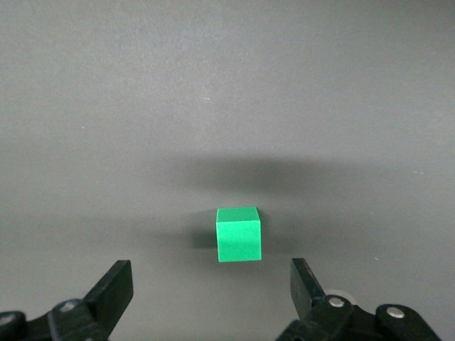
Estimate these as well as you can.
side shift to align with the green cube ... Right: 1.8 cm.
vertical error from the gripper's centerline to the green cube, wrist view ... Up: 1.9 cm.
